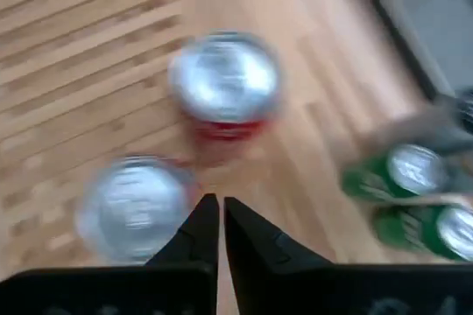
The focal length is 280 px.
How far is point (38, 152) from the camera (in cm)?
26.9
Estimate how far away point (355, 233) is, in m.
0.415
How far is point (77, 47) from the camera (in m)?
0.290
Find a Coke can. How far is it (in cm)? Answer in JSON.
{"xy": [225, 73], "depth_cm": 14.7}
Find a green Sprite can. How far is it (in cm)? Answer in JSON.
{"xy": [434, 228], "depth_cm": 32.1}
